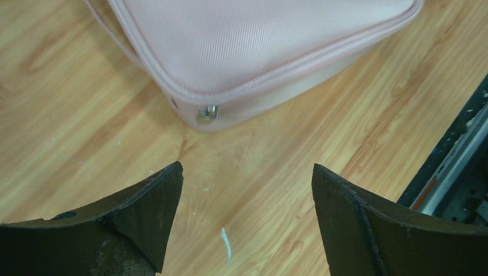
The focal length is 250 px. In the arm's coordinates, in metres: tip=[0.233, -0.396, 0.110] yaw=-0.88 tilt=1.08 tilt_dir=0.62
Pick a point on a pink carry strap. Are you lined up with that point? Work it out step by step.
Pink carry strap: at (124, 48)
Spot straight below the gripper: (233, 176)
Gap right in the image ≈ -0.111 m
Gap up in the image ≈ 0.123 m
Image right, in the arm's axes = (cos(yaw), sin(yaw)) = (cos(-0.88), sin(-0.88)) = (0.637, -0.771)
Image up, in the arm's axes = (-sin(yaw), cos(yaw)) = (0.771, 0.637)
Move = gap right × image right + gap up × image up = -0.111 × (0.637, -0.771) + 0.123 × (0.771, 0.637) = (0.024, 0.164) m
Goal = tip + move = (0.233, -0.396) + (0.024, 0.164) = (0.257, -0.232) m
Distance to move = √(0.024² + 0.164²) = 0.166 m
Lined up (within 0.02 m)? 0.166 ≥ 0.02, so no
